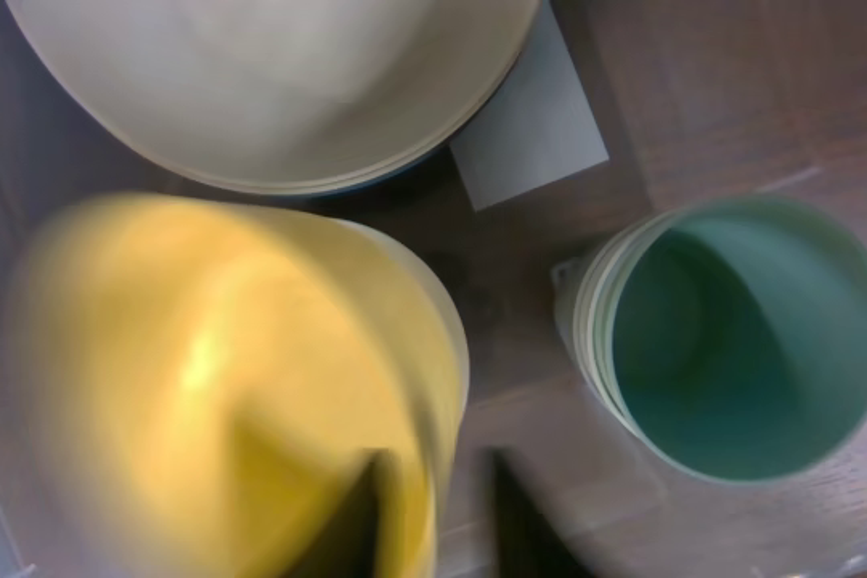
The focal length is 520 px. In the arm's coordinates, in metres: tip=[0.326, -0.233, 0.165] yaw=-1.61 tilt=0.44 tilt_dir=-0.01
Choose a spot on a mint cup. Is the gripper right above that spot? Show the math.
Mint cup: pixel (748, 352)
Going straight down, the gripper lands at: (443, 352)
Offset right in the image ~ 0.111 m
Offset up in the image ~ 0.011 m
Image right, in the arm's axes = (cos(yaw), sin(yaw)) = (cos(-1.61), sin(-1.61)) = (-0.039, -0.999)
Image up, in the arm's axes = (-sin(yaw), cos(yaw)) = (0.999, -0.039)
Move = offset right * image right + offset up * image up = 0.111 * (-0.039, -0.999) + 0.011 * (0.999, -0.039) = (0.007, -0.111) m
New position = tip + move = (0.326, -0.233) + (0.007, -0.111) = (0.333, -0.344) m
Length of the move = sqrt(0.007**2 + (-0.111)**2) = 0.111 m
Lined up (within 0.02 m)? 0.111 >= 0.02, so no
